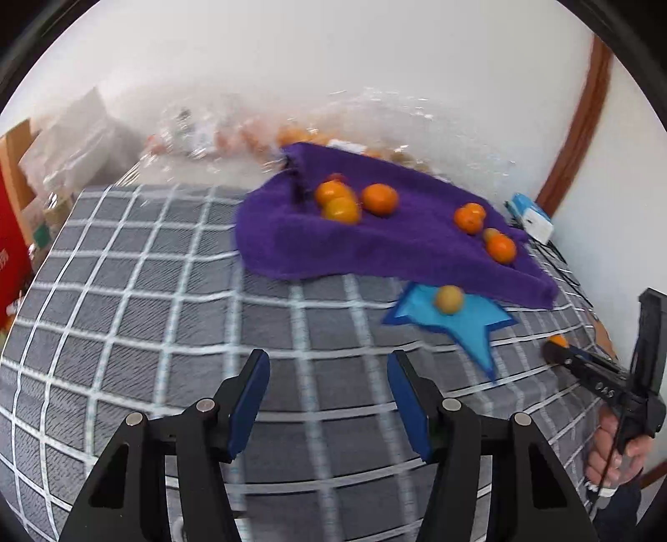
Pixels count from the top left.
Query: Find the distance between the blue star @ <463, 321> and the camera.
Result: 204 millimetres.
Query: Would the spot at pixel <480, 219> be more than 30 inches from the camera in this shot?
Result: No.
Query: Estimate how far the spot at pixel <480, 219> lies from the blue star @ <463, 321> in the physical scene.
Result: 222 millimetres.
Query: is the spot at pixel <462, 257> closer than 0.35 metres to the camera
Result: Yes.
